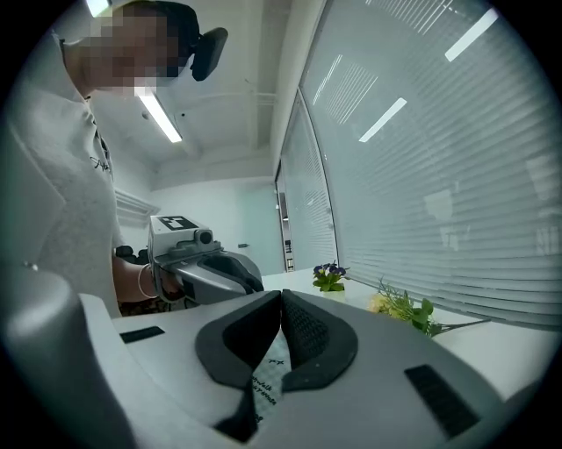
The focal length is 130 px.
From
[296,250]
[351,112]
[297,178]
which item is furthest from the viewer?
[296,250]

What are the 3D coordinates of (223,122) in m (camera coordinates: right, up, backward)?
(-1.164, 2.066, -2.116)

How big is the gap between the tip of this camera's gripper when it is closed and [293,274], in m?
0.78

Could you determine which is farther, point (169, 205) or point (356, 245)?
point (169, 205)

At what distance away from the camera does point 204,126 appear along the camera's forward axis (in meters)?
2.08

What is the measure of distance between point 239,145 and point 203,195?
1521mm

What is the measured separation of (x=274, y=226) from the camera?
2.70 m

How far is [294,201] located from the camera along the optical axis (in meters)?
1.51

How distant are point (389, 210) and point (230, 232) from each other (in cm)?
257.7

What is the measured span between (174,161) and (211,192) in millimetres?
1454

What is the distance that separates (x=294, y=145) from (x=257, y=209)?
162.6 cm

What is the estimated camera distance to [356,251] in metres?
0.57

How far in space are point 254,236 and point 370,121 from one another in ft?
8.14

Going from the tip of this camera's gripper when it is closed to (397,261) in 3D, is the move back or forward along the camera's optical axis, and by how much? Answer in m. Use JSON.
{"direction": "forward", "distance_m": 0.255}

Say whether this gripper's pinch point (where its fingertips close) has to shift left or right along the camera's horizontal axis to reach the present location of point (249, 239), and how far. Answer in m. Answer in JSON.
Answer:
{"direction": "left", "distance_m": 0.635}

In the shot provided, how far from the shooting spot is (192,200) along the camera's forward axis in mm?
2510

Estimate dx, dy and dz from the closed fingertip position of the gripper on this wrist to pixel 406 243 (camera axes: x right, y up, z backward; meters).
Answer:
(0.398, -0.001, -0.222)

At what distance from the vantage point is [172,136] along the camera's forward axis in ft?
4.91

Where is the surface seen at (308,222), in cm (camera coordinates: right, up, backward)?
(22.9, 3.4, -113.6)

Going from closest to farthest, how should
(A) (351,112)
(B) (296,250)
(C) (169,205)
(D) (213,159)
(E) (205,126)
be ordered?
(A) (351,112) < (B) (296,250) < (E) (205,126) < (C) (169,205) < (D) (213,159)

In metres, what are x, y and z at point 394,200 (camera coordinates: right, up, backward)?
(0.372, 0.086, -0.359)

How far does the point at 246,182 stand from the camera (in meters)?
2.75

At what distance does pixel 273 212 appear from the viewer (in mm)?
2741

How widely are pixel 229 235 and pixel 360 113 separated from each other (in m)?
2.61

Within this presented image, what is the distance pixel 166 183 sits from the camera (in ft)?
8.10

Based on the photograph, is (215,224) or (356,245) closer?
(356,245)

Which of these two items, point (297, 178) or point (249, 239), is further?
point (249, 239)
